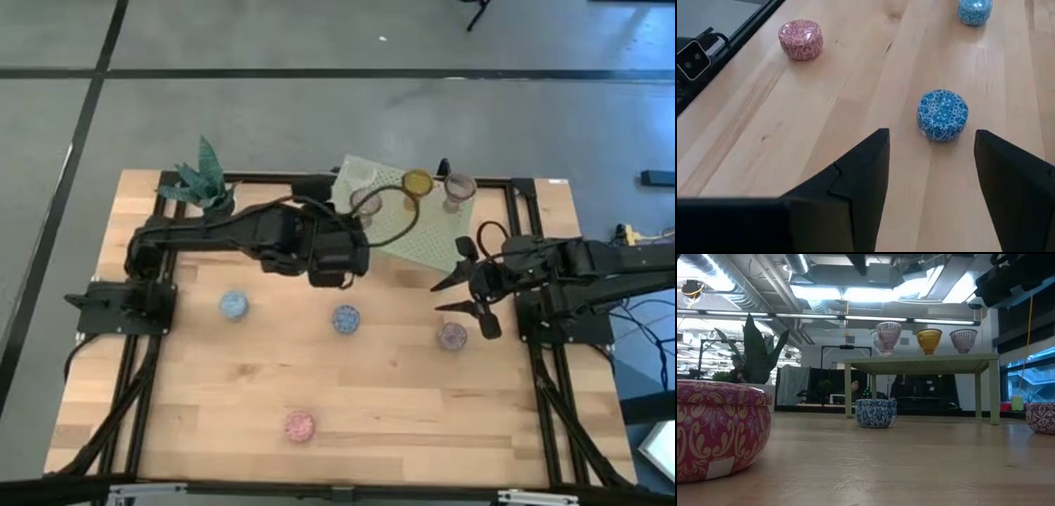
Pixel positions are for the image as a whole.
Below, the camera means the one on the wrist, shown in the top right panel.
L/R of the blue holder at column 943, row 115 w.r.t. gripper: right
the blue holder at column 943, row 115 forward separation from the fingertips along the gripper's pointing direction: 21.0 centimetres
